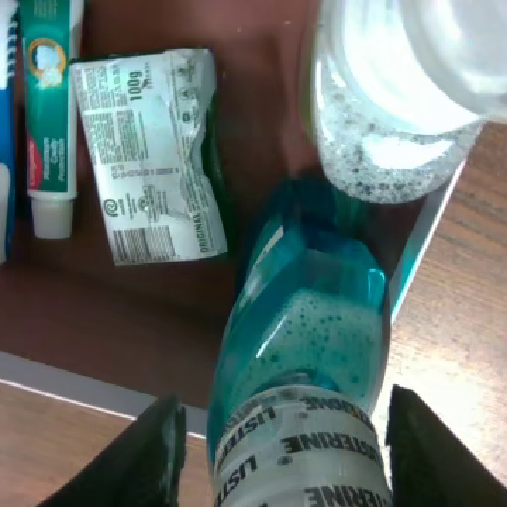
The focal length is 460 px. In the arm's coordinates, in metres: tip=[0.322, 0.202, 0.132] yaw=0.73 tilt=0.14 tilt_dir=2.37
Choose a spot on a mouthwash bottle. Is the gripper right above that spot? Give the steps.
Mouthwash bottle: pixel (292, 441)
Going straight down, the gripper lands at: (272, 240)
Error right in the image ≈ 0.004 m
Error up in the image ≈ 0.011 m, ignoring height (the point only appears below the landing spot because of the viewpoint)
Image right, in the arm's axes = (cos(yaw), sin(yaw)) = (cos(0.73), sin(0.73)) = (0.745, 0.667)
Image up, in the arm's axes = (-sin(yaw), cos(yaw)) = (-0.667, 0.745)
Move = error right × image right + error up × image up = 0.004 × (0.745, 0.667) + 0.011 × (-0.667, 0.745) = (-0.004, 0.011) m
New position = tip + move = (0.322, 0.202) + (-0.004, 0.011) = (0.318, 0.213) m
Distance to move = √((-0.004)² + 0.011²) = 0.012 m
Lined up (within 0.02 m)? 0.012 < 0.02, so yes
